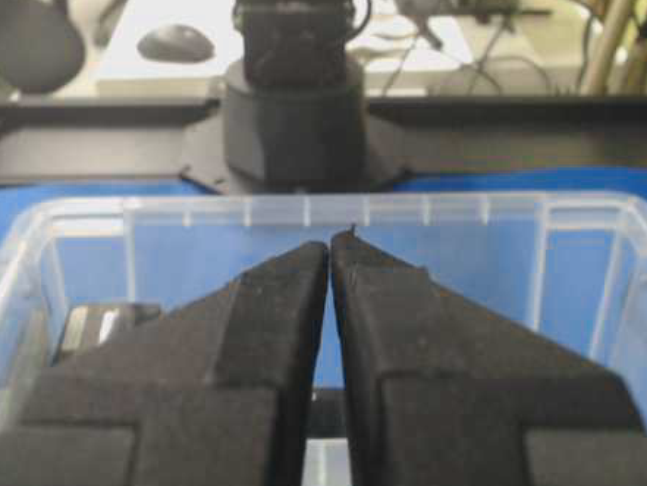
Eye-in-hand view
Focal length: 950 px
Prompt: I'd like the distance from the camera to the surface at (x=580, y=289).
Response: 495 mm.

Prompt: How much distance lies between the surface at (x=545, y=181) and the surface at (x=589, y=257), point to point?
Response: 363 mm.

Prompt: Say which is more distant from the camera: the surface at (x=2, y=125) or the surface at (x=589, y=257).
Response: The surface at (x=2, y=125).

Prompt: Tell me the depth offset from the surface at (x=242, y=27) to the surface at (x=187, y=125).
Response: 210 mm.

